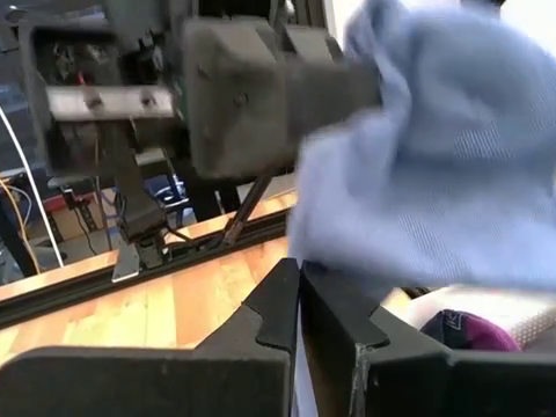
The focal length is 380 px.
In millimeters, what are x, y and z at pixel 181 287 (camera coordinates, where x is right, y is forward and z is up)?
(-173, 658, -142)

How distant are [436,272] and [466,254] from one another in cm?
1.1

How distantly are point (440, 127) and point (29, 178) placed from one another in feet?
8.836

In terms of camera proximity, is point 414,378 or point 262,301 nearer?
point 414,378

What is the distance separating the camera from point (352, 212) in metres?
0.108

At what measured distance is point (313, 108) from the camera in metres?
0.126

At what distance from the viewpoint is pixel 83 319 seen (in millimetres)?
629

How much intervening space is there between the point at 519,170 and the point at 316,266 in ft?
0.220

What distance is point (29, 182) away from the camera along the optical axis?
223.6 cm

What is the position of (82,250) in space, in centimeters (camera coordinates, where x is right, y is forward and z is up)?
(-142.1, 262.9, -30.7)

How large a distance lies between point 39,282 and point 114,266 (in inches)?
6.70

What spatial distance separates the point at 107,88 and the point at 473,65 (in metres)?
0.128

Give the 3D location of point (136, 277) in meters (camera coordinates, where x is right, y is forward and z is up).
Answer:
(-0.269, 0.691, -0.130)

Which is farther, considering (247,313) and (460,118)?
(460,118)

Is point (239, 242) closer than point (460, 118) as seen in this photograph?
No

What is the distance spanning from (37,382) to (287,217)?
2.464ft

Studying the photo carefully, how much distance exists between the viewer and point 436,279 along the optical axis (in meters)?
0.108

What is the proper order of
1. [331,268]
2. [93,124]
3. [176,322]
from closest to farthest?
[331,268], [93,124], [176,322]

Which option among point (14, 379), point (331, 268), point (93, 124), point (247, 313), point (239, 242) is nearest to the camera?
point (14, 379)

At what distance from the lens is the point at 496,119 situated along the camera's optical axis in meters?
0.108

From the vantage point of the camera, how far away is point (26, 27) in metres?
0.133

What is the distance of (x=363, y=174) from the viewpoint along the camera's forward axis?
0.360 feet

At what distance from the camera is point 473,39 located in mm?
104
